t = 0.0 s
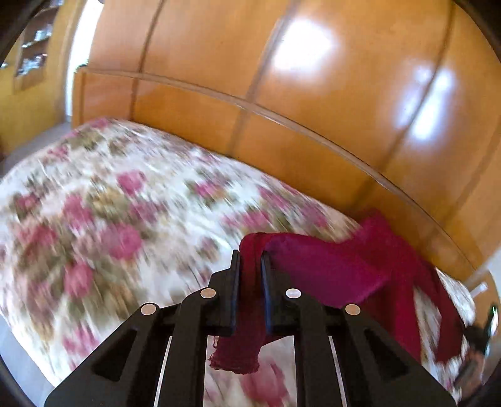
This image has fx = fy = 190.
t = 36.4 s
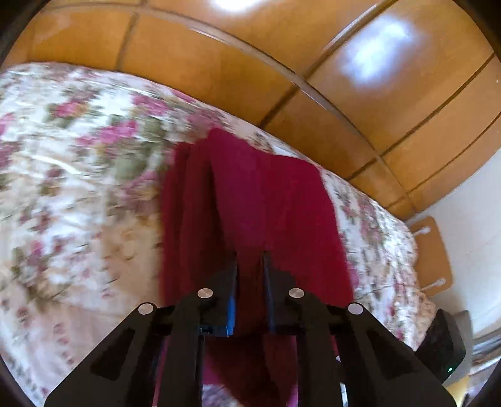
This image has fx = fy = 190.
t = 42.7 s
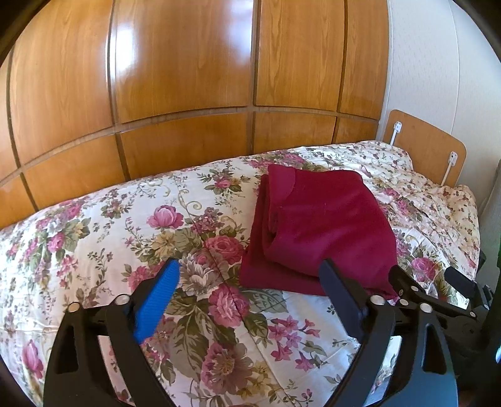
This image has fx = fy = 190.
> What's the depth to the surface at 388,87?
I'd say 67.3 centimeters.
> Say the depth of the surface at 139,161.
44.0 centimeters, roughly.
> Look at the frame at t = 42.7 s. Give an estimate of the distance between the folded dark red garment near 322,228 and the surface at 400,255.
Around 20.5 centimeters, point to point.
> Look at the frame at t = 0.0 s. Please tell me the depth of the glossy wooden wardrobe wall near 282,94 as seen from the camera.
Somewhere near 38.4 centimeters.
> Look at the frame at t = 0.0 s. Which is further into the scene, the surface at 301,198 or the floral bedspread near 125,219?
The more distant is the surface at 301,198.
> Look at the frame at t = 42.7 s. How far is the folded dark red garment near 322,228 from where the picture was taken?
20.2 centimeters.
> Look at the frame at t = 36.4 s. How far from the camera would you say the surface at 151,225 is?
Maybe 17.0 centimeters.
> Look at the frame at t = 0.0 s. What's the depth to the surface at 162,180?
Looks like 33.9 centimeters.
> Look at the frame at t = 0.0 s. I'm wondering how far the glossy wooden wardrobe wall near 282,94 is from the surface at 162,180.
It's about 32.1 centimeters.
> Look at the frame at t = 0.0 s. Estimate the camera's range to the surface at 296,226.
The camera is 38.4 centimeters from the surface at 296,226.
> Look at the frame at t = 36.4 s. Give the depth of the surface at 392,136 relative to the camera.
It's about 45.6 centimeters away.
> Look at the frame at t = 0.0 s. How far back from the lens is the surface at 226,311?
Maybe 7.3 centimeters.
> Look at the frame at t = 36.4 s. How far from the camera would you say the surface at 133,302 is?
That's 12.4 centimeters.
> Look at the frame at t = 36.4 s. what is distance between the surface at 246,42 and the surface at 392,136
My estimate is 49.1 centimeters.
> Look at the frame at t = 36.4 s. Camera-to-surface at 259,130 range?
It's 38.0 centimeters away.
